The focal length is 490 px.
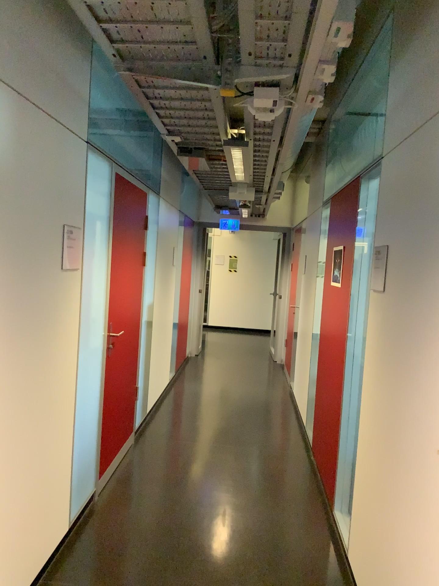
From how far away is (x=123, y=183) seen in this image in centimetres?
324

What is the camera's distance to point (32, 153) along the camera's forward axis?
189 cm

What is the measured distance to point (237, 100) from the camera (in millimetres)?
2189

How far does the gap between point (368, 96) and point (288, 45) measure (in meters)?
3.04

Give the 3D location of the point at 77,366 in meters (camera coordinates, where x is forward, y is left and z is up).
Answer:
(2.61, 0.76, -0.43)

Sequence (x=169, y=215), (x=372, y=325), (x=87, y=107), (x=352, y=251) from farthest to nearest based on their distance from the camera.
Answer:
(x=169, y=215), (x=352, y=251), (x=87, y=107), (x=372, y=325)

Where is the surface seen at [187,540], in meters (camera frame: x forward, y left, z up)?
(2.74, 0.18, -1.43)

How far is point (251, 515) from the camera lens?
3.05m

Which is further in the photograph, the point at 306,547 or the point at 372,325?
the point at 306,547

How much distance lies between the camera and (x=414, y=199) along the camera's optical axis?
190 centimetres

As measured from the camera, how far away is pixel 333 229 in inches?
152

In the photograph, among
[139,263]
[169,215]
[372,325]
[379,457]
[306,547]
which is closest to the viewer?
[379,457]

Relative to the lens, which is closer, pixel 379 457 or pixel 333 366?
pixel 379 457

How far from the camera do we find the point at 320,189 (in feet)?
15.5

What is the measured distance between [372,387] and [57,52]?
2.04 metres

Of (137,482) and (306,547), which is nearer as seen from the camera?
(306,547)

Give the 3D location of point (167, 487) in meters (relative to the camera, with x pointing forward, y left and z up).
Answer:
(3.31, 0.35, -1.37)

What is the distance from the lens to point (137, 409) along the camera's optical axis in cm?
444

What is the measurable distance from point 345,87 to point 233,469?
3.27 meters

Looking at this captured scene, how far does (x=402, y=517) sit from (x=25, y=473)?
1496 millimetres

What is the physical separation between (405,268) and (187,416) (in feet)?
11.0

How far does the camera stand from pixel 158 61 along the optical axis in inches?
72.2

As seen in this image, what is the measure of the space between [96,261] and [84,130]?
0.73 meters
